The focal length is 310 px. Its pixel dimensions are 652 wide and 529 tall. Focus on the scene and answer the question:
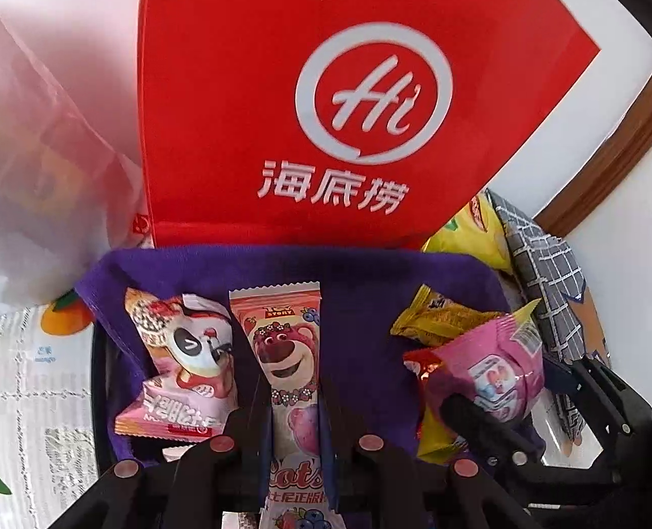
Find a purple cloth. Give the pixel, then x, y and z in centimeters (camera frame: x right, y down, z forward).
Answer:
[365,287], at (3.3, 1.9, 25.8)

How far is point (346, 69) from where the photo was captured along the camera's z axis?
4.80 inches

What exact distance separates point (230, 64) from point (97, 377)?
16.8 cm

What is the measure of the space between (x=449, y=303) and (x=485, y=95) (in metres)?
0.163

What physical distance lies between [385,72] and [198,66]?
0.271 feet

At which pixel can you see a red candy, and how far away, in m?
(418, 361), 0.227 m

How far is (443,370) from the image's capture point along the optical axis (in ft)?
0.428

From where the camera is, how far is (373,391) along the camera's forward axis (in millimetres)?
212

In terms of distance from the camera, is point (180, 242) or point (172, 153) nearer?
point (172, 153)

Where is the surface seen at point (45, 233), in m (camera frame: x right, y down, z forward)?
(-0.149, -0.023, 0.118)

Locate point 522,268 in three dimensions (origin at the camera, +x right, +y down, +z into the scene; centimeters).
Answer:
(24.7, -0.4, 33.8)

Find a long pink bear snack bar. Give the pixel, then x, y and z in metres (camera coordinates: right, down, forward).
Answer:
[286, 358], at (-0.013, 0.032, 0.102)

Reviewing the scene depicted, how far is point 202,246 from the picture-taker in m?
0.190

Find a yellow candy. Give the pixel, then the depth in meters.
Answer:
[441,318], 0.233 meters

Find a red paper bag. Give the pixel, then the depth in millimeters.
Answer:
[324, 105], 138 millimeters

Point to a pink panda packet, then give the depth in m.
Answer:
(183, 358), 0.126 m

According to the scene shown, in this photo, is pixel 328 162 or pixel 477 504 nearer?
pixel 477 504

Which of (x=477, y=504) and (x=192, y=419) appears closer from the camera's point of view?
(x=477, y=504)

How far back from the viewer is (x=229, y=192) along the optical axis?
0.170 metres

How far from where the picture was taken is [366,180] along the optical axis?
18.5 centimetres

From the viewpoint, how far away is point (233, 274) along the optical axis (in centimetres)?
20.8

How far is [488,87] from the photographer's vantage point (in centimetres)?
13.5

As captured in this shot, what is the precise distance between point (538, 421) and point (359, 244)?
28.5cm
